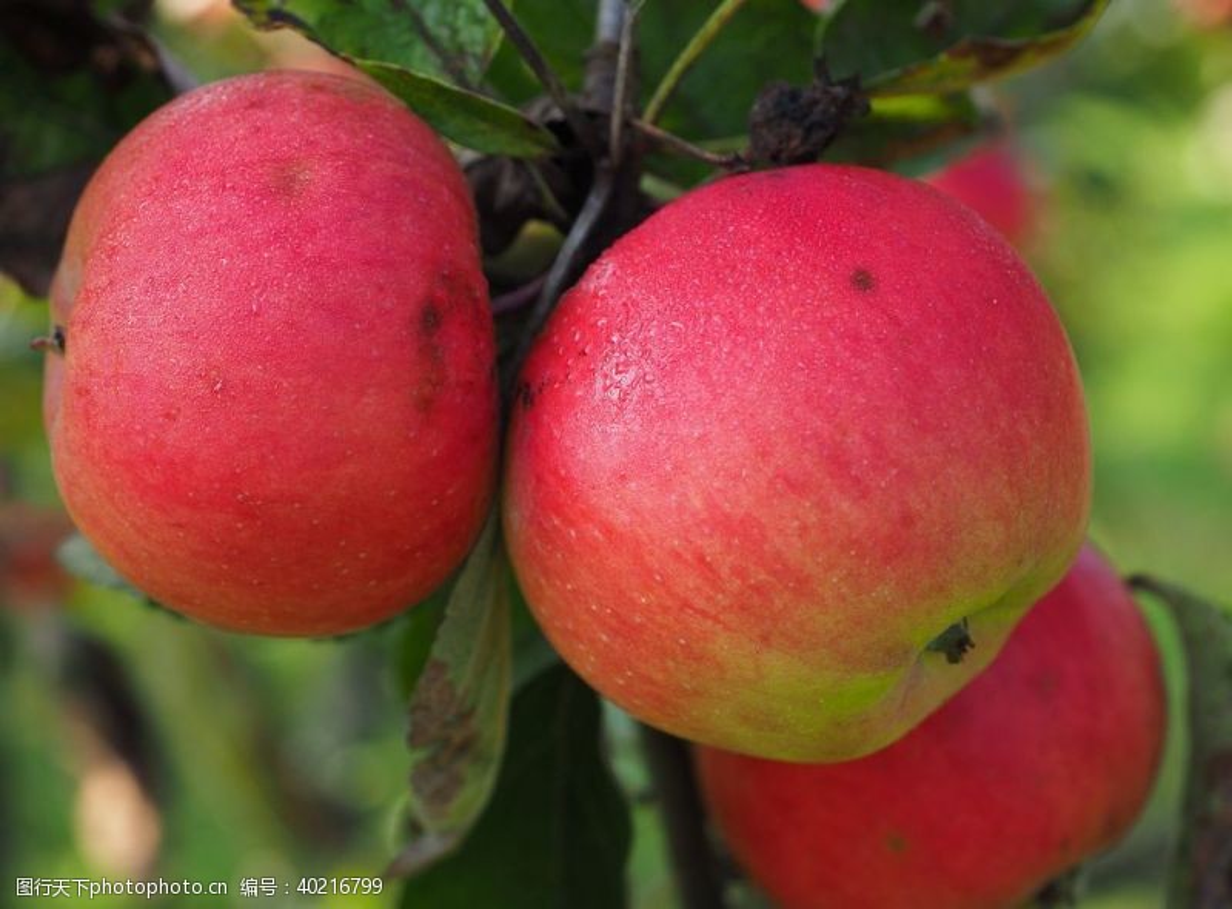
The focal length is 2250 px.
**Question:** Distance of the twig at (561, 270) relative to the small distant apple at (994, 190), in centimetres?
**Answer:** 37.5 cm.

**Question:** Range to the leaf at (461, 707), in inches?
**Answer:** 11.3 in.

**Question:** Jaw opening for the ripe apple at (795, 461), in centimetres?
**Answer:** 6.8 cm.

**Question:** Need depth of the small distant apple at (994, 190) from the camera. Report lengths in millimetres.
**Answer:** 630 mm.

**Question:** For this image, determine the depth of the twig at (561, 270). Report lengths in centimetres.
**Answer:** 27.6 cm.

